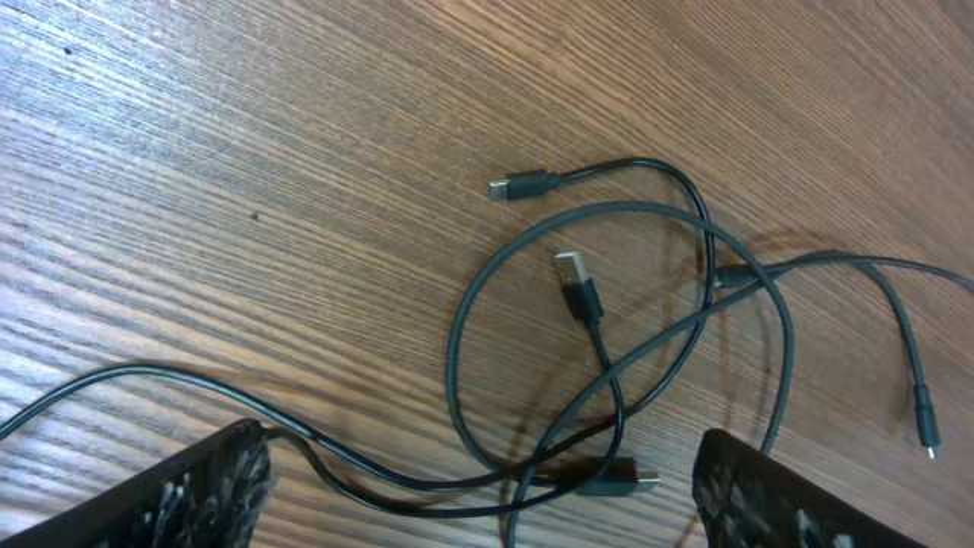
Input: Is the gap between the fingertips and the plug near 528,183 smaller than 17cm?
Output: yes
